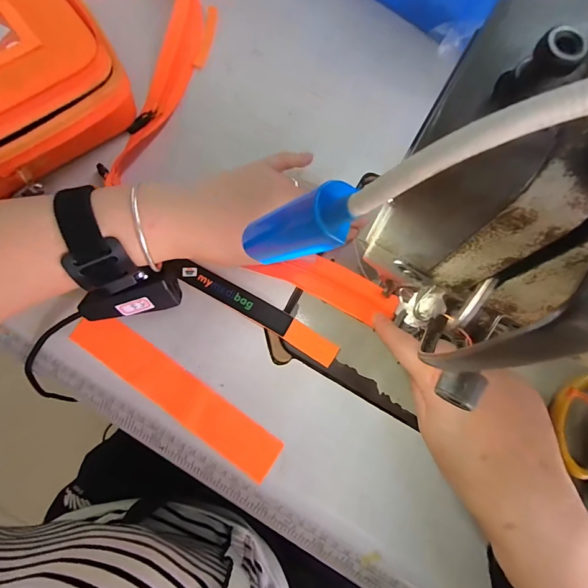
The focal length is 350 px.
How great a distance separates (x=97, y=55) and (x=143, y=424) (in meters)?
0.290

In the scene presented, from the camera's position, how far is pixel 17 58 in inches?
9.92

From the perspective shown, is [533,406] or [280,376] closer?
[533,406]

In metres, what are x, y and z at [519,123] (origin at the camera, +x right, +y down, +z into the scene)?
(0.047, -0.035, 0.072)

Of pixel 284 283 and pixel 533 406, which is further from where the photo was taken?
pixel 284 283

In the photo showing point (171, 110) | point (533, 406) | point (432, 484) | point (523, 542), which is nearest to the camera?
point (523, 542)

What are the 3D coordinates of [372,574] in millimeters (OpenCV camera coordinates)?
(59, 210, 262)

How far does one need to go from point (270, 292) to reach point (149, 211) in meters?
0.112

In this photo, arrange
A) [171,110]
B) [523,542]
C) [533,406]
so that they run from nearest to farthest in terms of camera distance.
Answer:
[523,542] < [533,406] < [171,110]

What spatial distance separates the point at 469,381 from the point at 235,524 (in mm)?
346

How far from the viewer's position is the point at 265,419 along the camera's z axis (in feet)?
0.902

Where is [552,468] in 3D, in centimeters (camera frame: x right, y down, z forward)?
(14.2, 9.6, 19.2)

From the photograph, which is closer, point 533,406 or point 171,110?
point 533,406

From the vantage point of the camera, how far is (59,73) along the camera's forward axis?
10.20 inches

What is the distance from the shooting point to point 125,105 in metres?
0.304

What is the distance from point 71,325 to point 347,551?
11.00 inches

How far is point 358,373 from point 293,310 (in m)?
0.074

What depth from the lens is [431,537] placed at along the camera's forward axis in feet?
0.838

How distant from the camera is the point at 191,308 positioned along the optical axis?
29.2 cm

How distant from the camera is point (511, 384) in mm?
214

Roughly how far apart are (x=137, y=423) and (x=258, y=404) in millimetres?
101

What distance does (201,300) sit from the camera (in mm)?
292

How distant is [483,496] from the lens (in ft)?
0.635
